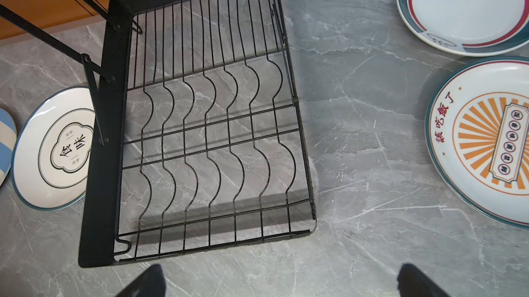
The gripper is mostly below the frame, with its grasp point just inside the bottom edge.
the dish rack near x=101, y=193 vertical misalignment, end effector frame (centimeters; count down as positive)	11
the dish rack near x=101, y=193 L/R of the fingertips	left
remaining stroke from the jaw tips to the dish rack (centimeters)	19
